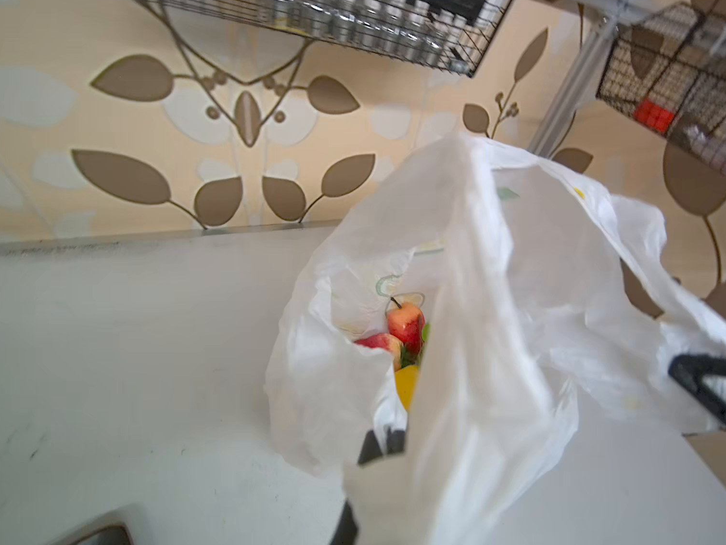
Prompt: How far off is the point at x=154, y=257 from whoever took this picture in cm? Just the number.
Response: 50.7

Prompt: Looking at this photo, what's the depth of the point at x=691, y=165 in cm? Just the number.
Response: 46.1

Prompt: depth of the point at x=506, y=84
In cm, please. Just the number.
Response: 56.7

Prompt: Please report the distance between the lens and the point at x=47, y=465. In cm, please. Just the number.
Response: 33.2

Prompt: Could you estimate how far the point at x=712, y=516 is from the camera in cm? Just the number.
Response: 38.9

Prompt: How far away does the point at x=88, y=29 sit from the point where this was shot in cm? Just the number.
Response: 36.9

Prompt: Say the depth of the point at x=109, y=329. In cm, please. Just the number.
Response: 42.6

Prompt: Give me the direct distance from the point at x=109, y=329 to the point at x=88, y=29. In cm, please. Just the number.
Response: 31.6

